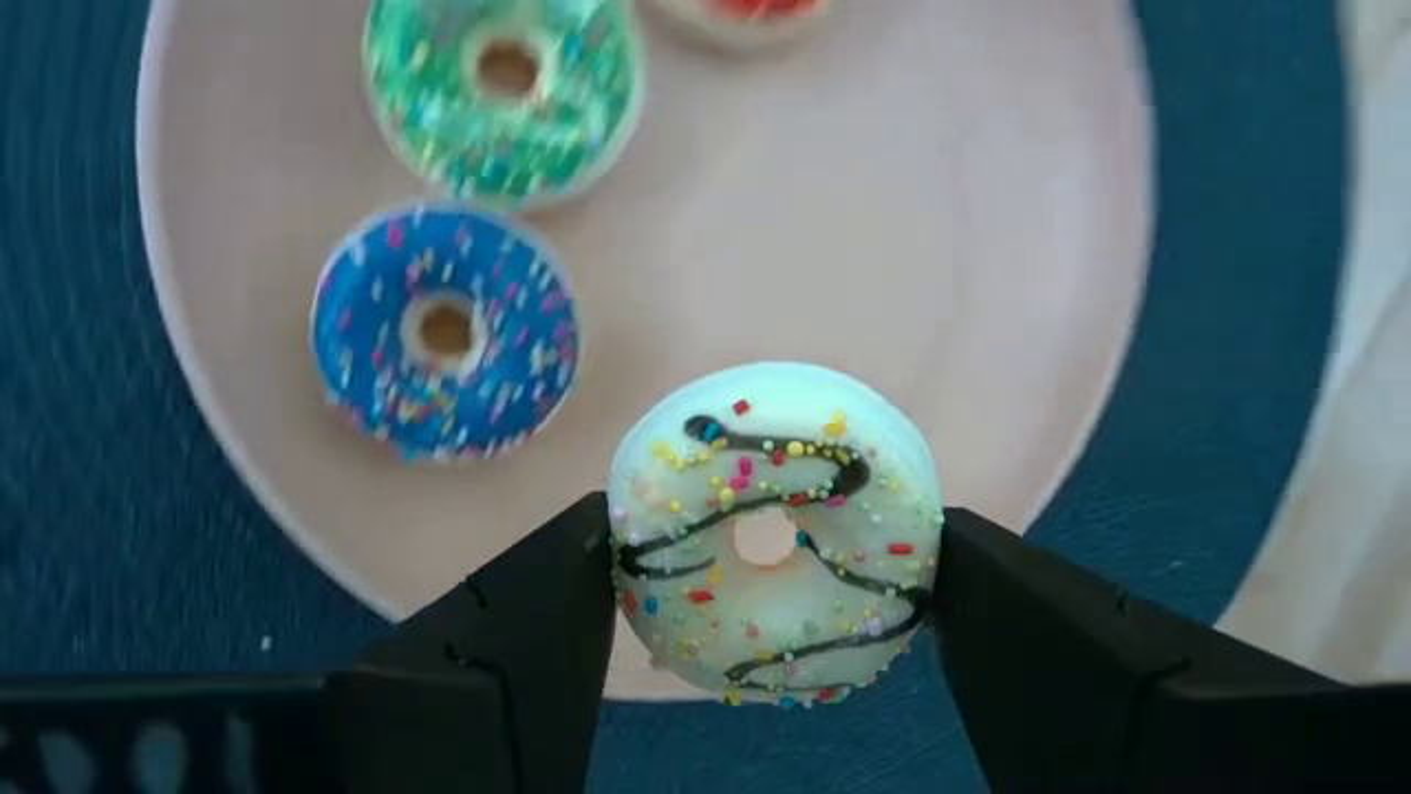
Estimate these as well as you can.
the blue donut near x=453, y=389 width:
2 inches
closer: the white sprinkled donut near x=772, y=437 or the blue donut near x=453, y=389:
The white sprinkled donut
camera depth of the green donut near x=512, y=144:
5 inches
